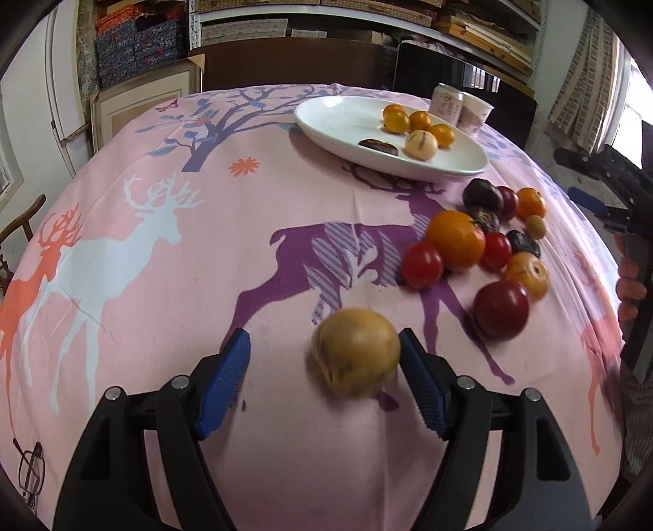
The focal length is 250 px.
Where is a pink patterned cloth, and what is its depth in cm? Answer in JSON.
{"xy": [209, 220], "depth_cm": 17.9}
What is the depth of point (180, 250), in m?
0.158
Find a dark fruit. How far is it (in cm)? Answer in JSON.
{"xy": [502, 305], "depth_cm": 11.9}
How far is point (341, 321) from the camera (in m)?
0.096
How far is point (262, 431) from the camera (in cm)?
9.7
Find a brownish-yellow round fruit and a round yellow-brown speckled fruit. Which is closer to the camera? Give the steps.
Brownish-yellow round fruit: at (536, 225), depth: about 20.3 cm
Round yellow-brown speckled fruit: at (354, 347), depth: about 8.8 cm
Compare the depths: 8.8 < 20.3
Closer: round yellow-brown speckled fruit
